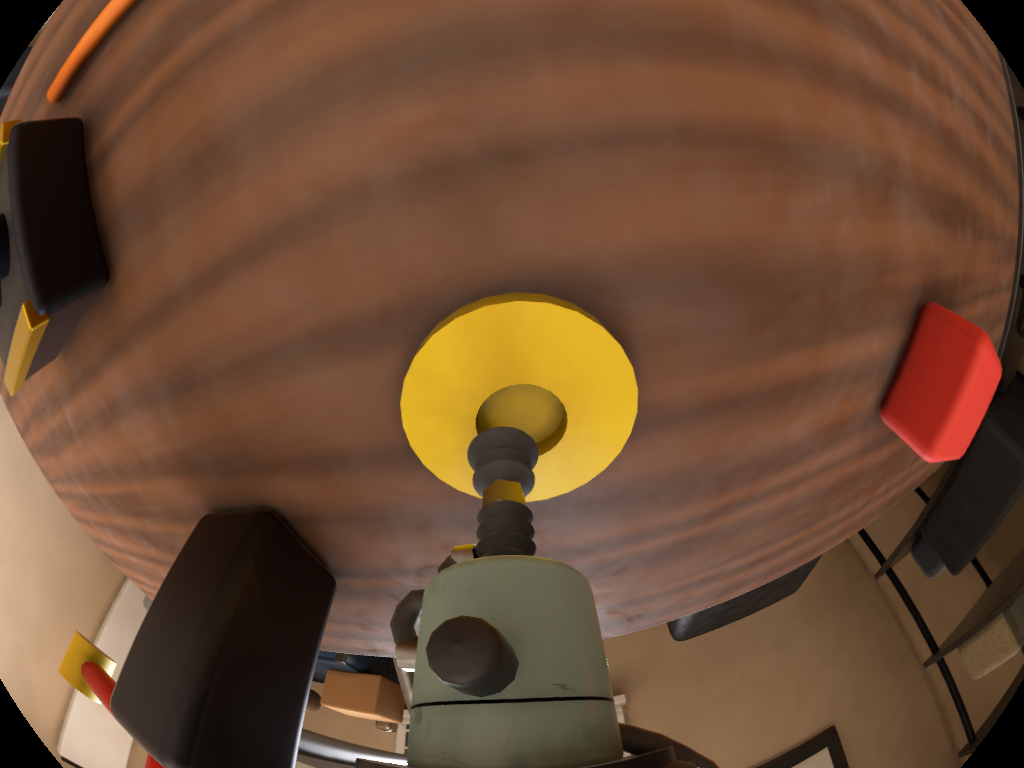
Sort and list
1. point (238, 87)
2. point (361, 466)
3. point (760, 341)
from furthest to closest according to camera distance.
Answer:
point (361, 466) > point (760, 341) > point (238, 87)

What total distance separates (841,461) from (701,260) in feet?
0.741

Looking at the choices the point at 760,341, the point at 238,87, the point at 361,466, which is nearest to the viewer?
the point at 238,87

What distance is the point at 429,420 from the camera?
137 millimetres

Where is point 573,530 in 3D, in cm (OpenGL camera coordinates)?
(3.6, -8.6, -19.4)

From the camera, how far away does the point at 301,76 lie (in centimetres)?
8.0

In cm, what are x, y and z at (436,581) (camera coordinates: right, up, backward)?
(-1.6, -4.1, -6.5)

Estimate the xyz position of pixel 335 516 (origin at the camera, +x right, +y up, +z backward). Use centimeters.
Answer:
(-10.5, -7.9, -18.4)

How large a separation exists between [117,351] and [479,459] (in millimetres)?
242

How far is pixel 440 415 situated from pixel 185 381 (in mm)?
152

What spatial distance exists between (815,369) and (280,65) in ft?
0.956

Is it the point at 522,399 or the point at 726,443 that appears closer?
the point at 522,399

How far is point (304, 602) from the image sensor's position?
170 millimetres

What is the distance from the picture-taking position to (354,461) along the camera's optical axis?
0.536ft

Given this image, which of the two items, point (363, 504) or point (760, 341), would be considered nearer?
point (760, 341)

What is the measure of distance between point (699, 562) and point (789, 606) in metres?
2.443

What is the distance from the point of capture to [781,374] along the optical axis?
0.149m

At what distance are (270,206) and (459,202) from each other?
76mm

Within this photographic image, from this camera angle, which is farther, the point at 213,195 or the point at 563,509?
the point at 563,509

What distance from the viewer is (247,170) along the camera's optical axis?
0.095 metres

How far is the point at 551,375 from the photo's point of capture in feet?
0.420

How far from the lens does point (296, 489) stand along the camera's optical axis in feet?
0.569

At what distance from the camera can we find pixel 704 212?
113 mm
